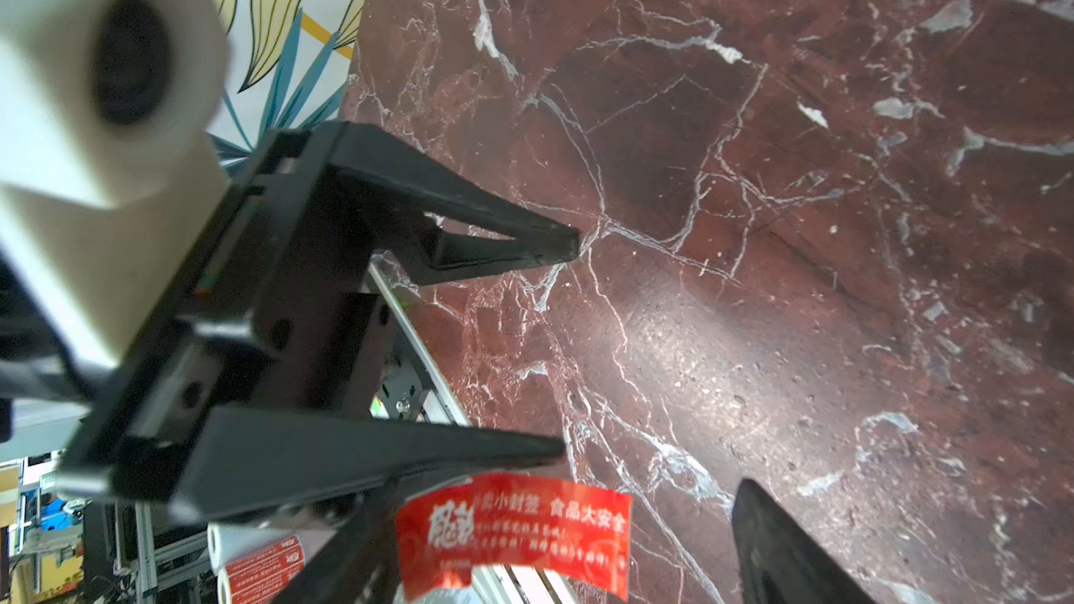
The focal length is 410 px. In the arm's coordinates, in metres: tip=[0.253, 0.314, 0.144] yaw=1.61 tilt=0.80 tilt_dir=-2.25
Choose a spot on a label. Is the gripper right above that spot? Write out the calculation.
Label: at (513, 532)
Going straight down, the gripper lands at: (602, 478)
Offset right in the picture ≈ -0.013 m
Offset up in the picture ≈ -0.009 m
Picture right, in the arm's axes = (cos(yaw), sin(yaw)) = (cos(1.61), sin(1.61)) = (-0.039, 0.999)
Picture up, in the arm's axes = (-sin(yaw), cos(yaw)) = (-0.999, -0.039)
Move = offset right × picture right + offset up × picture up = -0.013 × (-0.039, 0.999) + (-0.009) × (-0.999, -0.039) = (0.009, -0.013) m
Goal = tip + move = (0.253, 0.314) + (0.009, -0.013) = (0.262, 0.301) m
Distance to move = √(0.009² + (-0.013)²) = 0.016 m
Lined up (within 0.02 m)? 0.016 < 0.02, so yes
